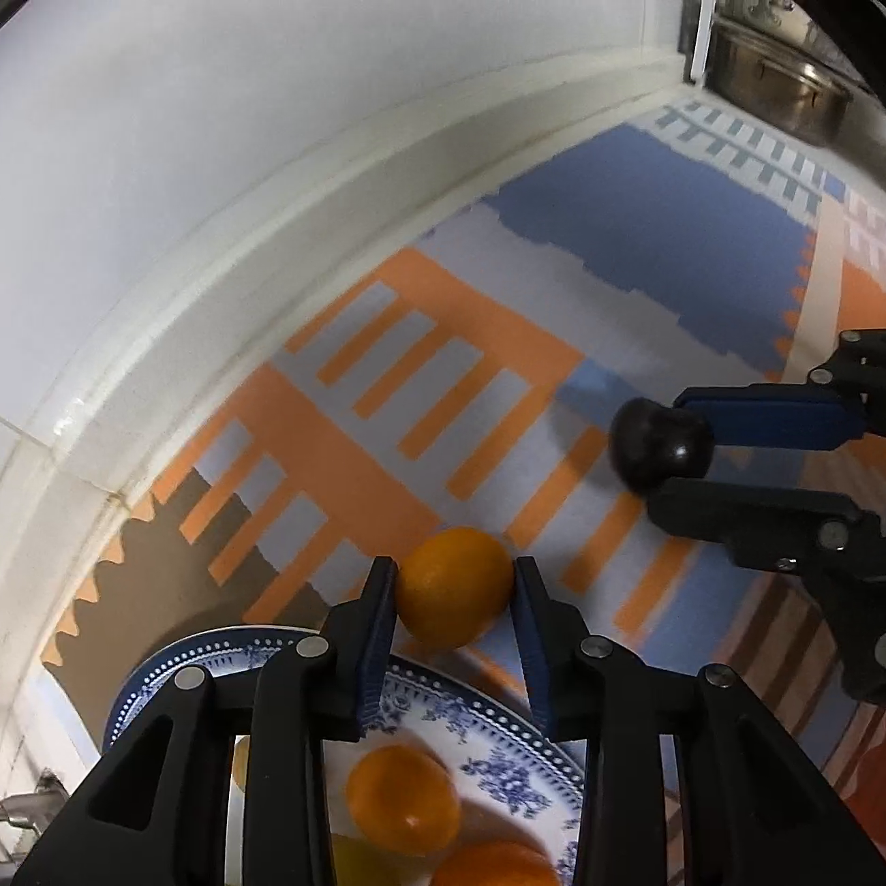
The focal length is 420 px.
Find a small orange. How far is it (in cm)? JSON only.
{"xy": [455, 587], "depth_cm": 10.5}
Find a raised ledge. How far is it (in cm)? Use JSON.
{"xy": [200, 287], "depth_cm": 14.6}
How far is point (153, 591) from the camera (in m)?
0.139
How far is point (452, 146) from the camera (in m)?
0.190
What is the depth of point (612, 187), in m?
0.202
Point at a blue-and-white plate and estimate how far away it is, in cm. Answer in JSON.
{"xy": [459, 696], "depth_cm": 10.7}
